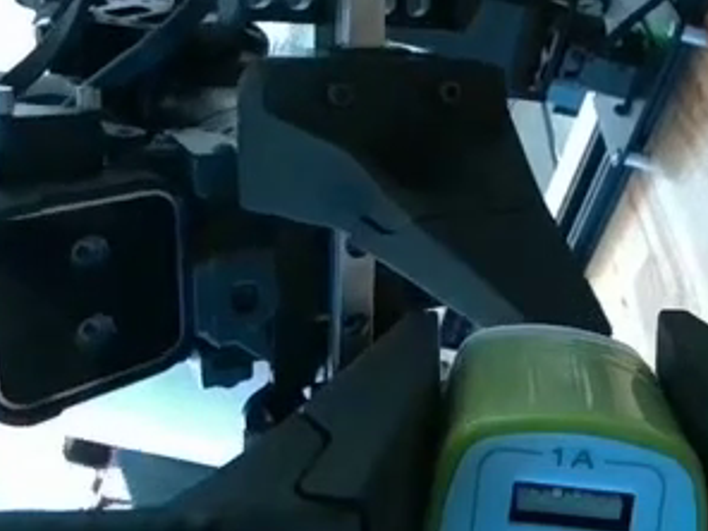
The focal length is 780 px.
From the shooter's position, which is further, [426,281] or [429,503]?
[426,281]

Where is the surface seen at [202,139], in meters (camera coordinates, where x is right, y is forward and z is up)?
(-0.035, 0.190, 0.030)

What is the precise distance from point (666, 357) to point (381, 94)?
0.086 metres

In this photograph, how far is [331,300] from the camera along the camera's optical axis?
0.631ft

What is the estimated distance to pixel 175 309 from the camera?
0.192m

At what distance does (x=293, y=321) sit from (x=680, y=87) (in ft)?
1.425

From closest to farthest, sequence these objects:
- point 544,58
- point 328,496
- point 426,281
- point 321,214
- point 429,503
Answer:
point 328,496 < point 429,503 < point 426,281 < point 321,214 < point 544,58

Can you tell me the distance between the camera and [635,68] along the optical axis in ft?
1.769

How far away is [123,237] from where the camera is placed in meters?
0.181

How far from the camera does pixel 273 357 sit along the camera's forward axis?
0.193 m

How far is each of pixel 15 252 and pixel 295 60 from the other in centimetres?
6.9

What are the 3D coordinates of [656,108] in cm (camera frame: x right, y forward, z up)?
(22.3, 54.1, 11.6)

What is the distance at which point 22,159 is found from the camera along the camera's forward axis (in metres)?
0.178

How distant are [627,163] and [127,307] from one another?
465 millimetres

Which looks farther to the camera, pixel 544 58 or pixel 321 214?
pixel 544 58

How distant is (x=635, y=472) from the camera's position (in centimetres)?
7.1

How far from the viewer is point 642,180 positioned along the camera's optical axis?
56.4 cm

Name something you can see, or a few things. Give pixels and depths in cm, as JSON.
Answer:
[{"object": "green charger", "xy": [556, 477], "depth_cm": 7.3}]
